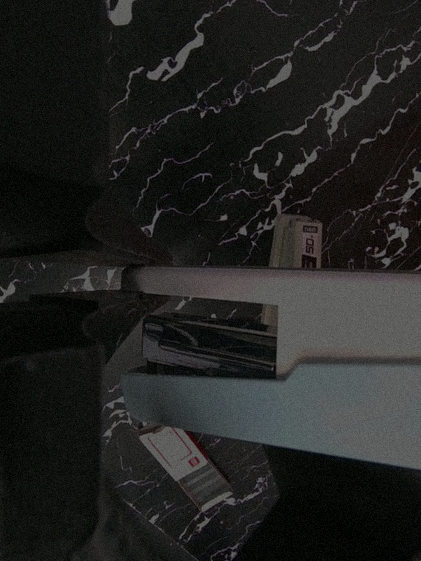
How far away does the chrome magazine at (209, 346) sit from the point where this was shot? 4.1 inches
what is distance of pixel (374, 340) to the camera 2.9 inches
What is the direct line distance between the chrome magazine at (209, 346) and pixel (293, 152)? 9.4 inches
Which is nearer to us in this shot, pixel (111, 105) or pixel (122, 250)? pixel (122, 250)
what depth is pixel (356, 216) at 12.4 inches
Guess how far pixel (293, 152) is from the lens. 11.4 inches
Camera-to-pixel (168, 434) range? 13.0 inches
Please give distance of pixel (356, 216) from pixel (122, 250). 11.0 inches
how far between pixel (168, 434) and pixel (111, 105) 11.5 inches
